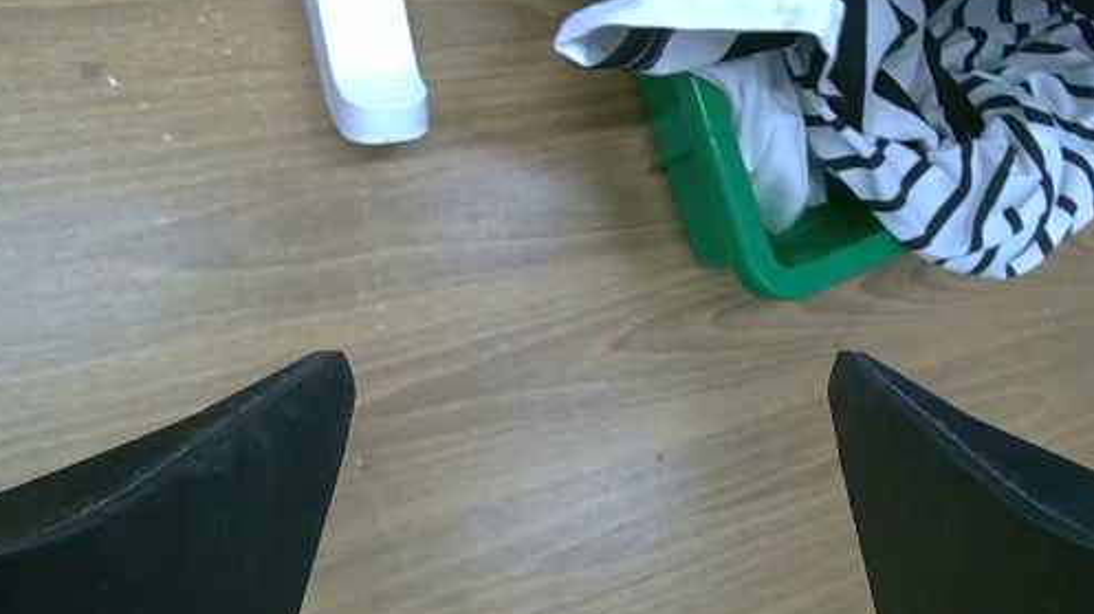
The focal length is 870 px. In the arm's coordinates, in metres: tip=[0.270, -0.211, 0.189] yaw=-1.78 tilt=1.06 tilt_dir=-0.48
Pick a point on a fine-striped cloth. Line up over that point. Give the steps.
Fine-striped cloth: at (967, 106)
Where the gripper would land: (395, 376)
Offset right in the image ≈ 0.207 m
Offset up in the image ≈ 0.106 m
Image right, in the arm's axes = (cos(yaw), sin(yaw)) = (cos(-1.78), sin(-1.78)) = (-0.208, -0.978)
Image up, in the arm's axes = (-sin(yaw), cos(yaw)) = (0.978, -0.208)
Move = offset right × image right + offset up × image up = 0.207 × (-0.208, -0.978) + 0.106 × (0.978, -0.208) = (0.061, -0.224) m
Target = tip + move = (0.270, -0.211) + (0.061, -0.224) = (0.331, -0.435) m
Length of the move = √(0.061² + (-0.224)²) = 0.232 m
Lined up before the move (within 0.02 m)? 0.232 ≥ 0.02, so no
